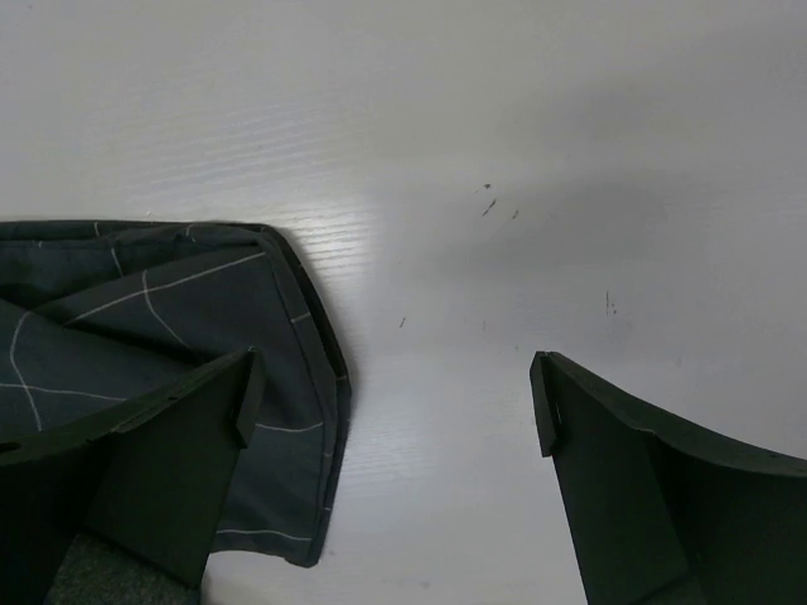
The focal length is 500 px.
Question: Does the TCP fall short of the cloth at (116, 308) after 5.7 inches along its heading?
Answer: no

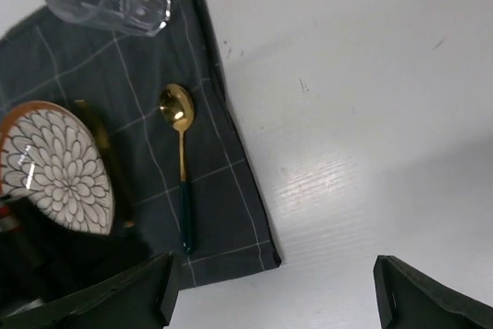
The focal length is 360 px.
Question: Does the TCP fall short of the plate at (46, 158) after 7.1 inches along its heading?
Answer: yes

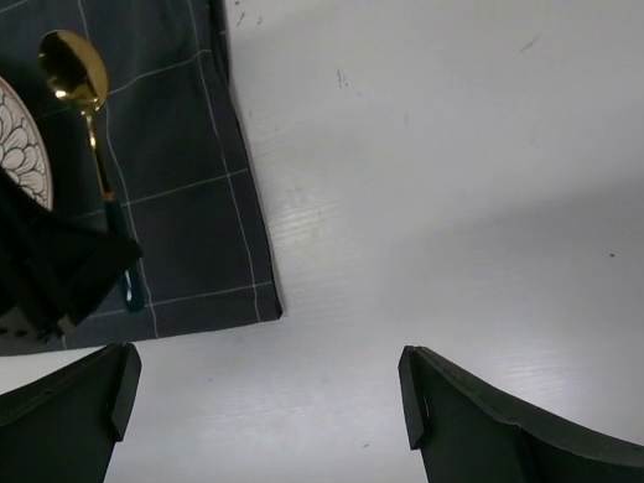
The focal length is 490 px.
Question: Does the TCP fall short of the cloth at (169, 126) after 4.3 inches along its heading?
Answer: yes

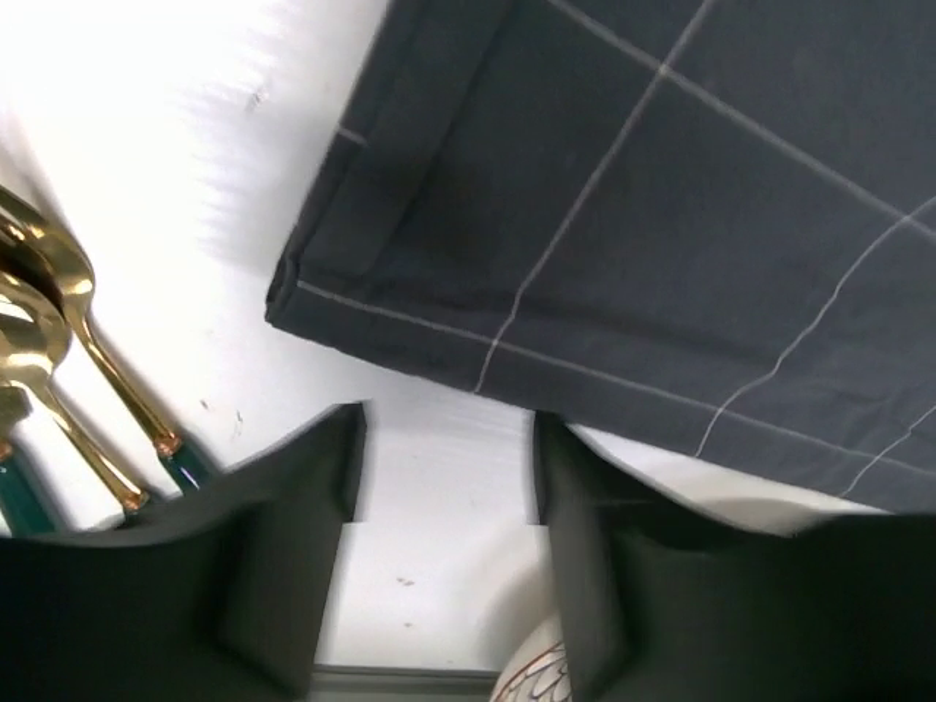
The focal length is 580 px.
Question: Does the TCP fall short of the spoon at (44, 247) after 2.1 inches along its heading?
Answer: no

